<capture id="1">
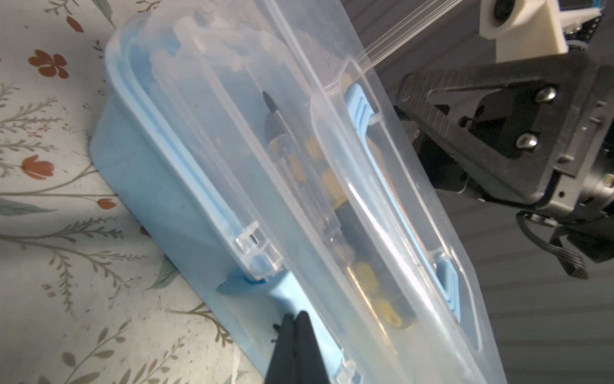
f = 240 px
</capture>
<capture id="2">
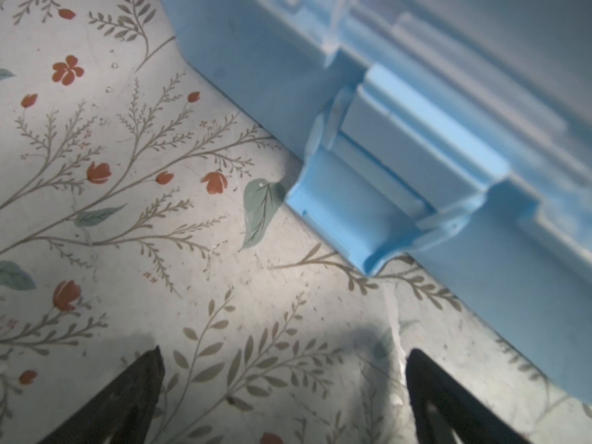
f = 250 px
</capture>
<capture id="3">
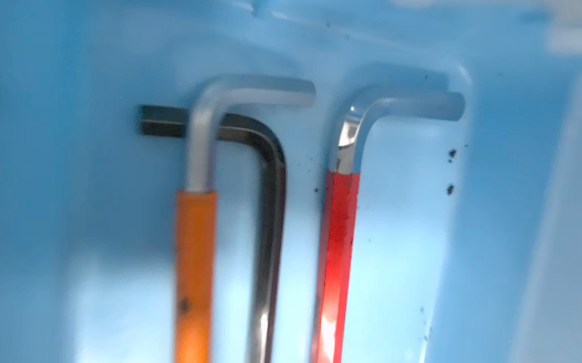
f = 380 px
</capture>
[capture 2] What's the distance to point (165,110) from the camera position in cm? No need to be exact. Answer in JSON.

{"value_cm": 13}

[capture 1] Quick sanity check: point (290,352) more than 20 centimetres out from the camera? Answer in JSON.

{"value": false}

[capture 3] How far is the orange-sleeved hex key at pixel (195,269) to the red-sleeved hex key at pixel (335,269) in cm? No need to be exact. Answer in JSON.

{"value_cm": 5}

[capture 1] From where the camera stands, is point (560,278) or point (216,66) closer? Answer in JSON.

{"value": "point (216,66)"}

